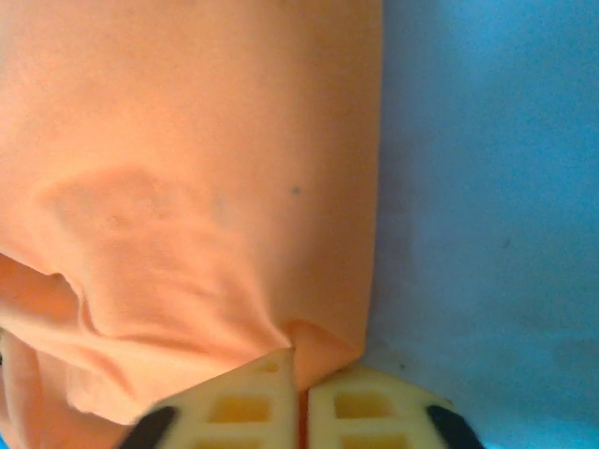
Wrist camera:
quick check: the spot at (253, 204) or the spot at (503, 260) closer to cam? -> spot at (503, 260)
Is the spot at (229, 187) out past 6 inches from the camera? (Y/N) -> N.
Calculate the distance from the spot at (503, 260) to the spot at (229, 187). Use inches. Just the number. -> 2.4
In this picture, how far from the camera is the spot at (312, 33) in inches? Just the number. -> 2.7
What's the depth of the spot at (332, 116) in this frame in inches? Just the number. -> 2.9
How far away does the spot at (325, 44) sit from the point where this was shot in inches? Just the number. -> 2.7
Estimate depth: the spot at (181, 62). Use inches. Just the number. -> 3.3
